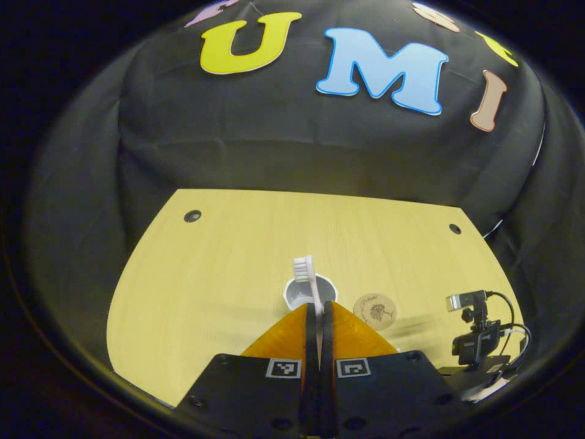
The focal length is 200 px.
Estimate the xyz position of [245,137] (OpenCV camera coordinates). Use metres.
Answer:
(-0.170, -0.323, 0.609)

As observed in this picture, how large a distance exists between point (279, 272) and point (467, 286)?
1.877ft

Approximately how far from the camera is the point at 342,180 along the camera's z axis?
27.09 inches

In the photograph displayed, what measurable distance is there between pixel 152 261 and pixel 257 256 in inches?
12.79

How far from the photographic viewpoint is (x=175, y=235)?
0.532 m

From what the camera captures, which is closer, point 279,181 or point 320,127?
point 320,127

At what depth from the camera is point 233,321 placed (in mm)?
351

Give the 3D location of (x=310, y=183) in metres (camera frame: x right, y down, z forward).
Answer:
(0.066, -0.153, 0.715)

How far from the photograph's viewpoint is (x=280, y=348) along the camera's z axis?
79mm

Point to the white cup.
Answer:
(305, 292)

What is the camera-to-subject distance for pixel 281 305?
1.280 feet

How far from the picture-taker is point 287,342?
86 millimetres

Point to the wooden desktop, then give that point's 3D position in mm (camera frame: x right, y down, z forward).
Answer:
(204, 293), at (-214, 197, 396)

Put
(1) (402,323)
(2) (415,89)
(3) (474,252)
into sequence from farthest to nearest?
(3) (474,252) → (2) (415,89) → (1) (402,323)

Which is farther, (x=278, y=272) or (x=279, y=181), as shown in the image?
(x=279, y=181)

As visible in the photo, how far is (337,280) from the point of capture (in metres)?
0.441

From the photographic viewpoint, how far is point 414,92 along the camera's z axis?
39.6cm

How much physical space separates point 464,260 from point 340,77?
79.6 centimetres

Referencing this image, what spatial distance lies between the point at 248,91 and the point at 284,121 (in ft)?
0.576
